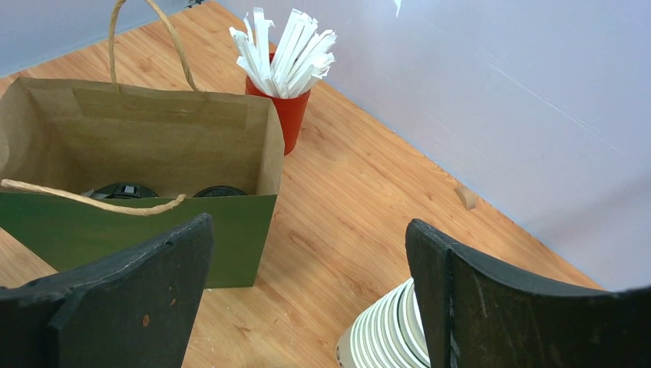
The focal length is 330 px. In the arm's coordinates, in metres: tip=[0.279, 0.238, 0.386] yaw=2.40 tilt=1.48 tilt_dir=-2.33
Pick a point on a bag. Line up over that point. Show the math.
Bag: at (94, 134)
Going straight down, the gripper lands at: (250, 344)
Error right in the picture ≈ -0.192 m
Error up in the picture ≈ 0.156 m
Picture right, in the arm's axes = (cos(yaw), sin(yaw)) = (cos(2.40), sin(2.40)) = (-0.737, 0.675)
Picture up, in the arm's axes = (-sin(yaw), cos(yaw)) = (-0.675, -0.737)
Move = error right × picture right + error up × picture up = -0.192 × (-0.737, 0.675) + 0.156 × (-0.675, -0.737) = (0.036, -0.245) m
Target = tip + move = (0.279, 0.238) + (0.036, -0.245) = (0.315, -0.007) m
Distance to move = √(0.036² + (-0.245)²) = 0.248 m
Lined up before the move (within 0.02 m)? 0.248 ≥ 0.02, so no
